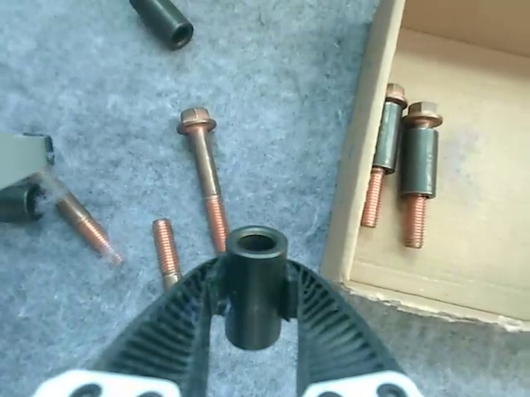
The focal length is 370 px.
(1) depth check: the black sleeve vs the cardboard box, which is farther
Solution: The cardboard box
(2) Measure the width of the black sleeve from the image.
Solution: 1.9 cm
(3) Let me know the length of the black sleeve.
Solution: 4.0 cm
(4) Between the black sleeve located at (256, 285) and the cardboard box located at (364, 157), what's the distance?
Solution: 7.3 cm
